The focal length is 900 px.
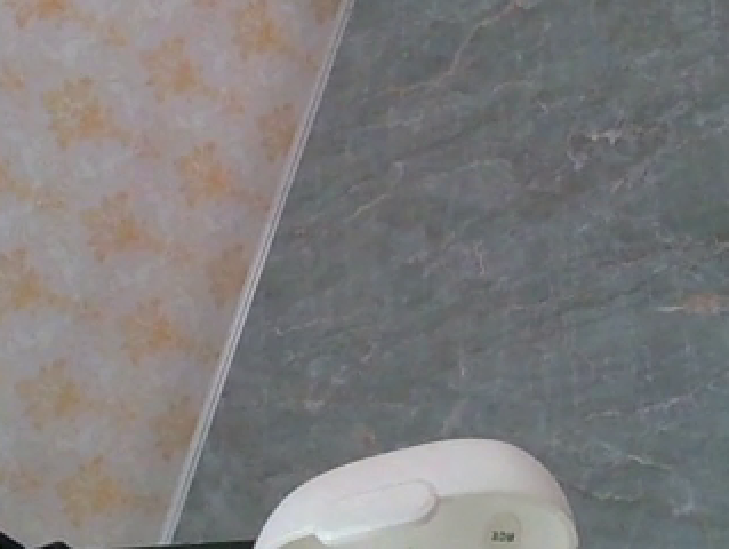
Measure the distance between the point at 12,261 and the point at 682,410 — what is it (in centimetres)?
50.2

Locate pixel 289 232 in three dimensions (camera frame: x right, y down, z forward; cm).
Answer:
(-6.0, -3.4, 72.1)

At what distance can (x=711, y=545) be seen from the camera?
406 mm

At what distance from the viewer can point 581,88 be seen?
55.3 cm

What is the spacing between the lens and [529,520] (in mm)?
113

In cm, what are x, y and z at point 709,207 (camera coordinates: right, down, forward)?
(18.1, -3.5, 46.3)

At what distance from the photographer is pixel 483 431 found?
51.9cm

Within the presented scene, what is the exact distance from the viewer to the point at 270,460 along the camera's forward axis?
0.646 m

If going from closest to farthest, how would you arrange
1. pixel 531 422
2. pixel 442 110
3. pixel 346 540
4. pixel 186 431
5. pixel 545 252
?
pixel 346 540 < pixel 531 422 < pixel 545 252 < pixel 442 110 < pixel 186 431

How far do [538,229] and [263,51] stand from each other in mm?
381

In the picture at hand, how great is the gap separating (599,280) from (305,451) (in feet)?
0.805

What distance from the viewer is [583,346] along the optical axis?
491 millimetres

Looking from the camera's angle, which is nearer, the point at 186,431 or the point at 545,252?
the point at 545,252

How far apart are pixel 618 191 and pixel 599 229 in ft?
0.081

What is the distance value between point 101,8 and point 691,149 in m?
0.474

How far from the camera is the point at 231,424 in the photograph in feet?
2.276

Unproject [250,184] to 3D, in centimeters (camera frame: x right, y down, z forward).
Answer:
(-10.4, -8.2, 82.1)

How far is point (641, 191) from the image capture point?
497 mm

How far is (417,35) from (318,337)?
24.3 cm

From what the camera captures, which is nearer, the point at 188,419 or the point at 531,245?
the point at 531,245

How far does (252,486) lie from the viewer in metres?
0.651

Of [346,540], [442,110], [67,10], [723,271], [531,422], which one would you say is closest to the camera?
[346,540]

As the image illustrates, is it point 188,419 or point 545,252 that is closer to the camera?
point 545,252
